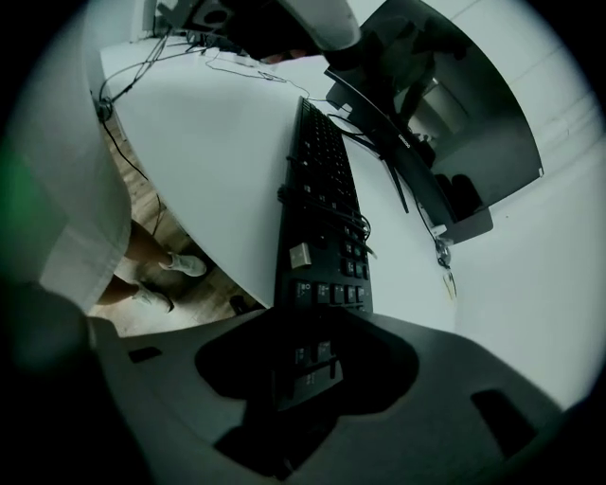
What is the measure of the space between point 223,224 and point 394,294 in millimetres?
277

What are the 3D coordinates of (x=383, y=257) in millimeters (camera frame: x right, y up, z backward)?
(143, -33, -237)

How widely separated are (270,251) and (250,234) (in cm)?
2.7

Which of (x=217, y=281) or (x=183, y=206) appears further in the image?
(x=217, y=281)

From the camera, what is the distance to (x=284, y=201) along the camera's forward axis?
0.118 meters

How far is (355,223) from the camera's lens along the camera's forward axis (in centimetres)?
14.9

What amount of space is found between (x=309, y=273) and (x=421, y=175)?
55.3 centimetres

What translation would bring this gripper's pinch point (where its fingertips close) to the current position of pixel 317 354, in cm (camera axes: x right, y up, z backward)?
(1.7, -3.4, 1.7)

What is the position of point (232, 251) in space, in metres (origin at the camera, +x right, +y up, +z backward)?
(-0.068, -0.012, -0.126)

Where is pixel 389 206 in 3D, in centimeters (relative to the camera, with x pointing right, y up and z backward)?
(21.5, 8.3, -32.4)

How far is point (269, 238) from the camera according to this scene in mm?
148

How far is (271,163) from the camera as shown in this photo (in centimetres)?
18.5

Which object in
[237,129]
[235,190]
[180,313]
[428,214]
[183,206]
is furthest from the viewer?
[180,313]

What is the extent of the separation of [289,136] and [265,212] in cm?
17.3

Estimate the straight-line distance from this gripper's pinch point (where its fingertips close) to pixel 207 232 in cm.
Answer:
10.3

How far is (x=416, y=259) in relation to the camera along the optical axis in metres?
0.308

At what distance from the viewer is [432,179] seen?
0.344 m

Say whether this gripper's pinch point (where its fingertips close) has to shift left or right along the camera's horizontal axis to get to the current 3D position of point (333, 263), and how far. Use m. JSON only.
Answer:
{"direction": "right", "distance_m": 0.033}

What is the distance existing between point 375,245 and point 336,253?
0.466ft

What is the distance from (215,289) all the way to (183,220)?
33.28 inches

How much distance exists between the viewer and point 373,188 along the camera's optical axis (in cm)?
31.3

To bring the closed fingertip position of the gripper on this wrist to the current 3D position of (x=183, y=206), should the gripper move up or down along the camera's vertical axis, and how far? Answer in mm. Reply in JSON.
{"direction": "up", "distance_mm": 86}

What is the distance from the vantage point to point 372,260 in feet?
0.715

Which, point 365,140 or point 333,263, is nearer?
point 333,263

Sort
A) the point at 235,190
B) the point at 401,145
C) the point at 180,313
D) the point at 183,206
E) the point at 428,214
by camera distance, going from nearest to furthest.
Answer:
the point at 183,206 → the point at 235,190 → the point at 401,145 → the point at 428,214 → the point at 180,313

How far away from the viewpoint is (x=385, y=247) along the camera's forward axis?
25.0 centimetres

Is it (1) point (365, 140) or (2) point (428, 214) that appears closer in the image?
(1) point (365, 140)
